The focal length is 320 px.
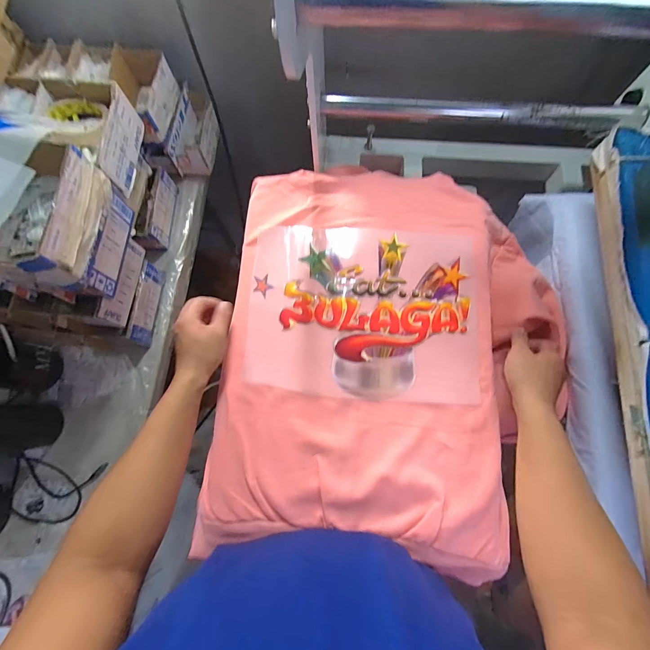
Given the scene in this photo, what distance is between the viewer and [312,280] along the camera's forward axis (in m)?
0.521

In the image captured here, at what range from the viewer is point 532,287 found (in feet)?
1.764

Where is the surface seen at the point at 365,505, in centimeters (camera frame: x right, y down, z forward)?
(5.5, 24.6, 43.5)

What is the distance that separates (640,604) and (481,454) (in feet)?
0.620

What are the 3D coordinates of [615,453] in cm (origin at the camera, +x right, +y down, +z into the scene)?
(40.4, 17.9, 44.5)

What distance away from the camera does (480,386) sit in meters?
0.472

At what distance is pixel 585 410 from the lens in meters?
0.492

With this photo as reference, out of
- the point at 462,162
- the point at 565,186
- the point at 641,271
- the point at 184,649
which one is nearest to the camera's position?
the point at 184,649

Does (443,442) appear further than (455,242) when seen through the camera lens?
No

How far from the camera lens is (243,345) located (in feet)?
1.625

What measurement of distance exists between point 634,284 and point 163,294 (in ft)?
2.526

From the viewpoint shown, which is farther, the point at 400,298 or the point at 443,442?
the point at 400,298

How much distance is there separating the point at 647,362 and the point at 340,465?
1.279ft

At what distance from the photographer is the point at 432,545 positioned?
422mm

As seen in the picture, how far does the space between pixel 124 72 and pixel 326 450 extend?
80.8 centimetres

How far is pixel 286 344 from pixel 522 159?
717 mm

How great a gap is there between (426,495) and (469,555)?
3.53 inches

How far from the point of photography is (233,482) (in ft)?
1.470

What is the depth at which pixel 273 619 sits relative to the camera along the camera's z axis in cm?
22.4

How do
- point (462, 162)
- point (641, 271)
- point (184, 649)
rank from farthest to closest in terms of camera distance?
point (462, 162), point (641, 271), point (184, 649)

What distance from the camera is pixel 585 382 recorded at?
496 millimetres

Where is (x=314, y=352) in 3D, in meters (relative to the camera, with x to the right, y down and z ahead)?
(-0.016, 0.042, 0.488)

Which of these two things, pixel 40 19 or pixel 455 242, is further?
pixel 40 19
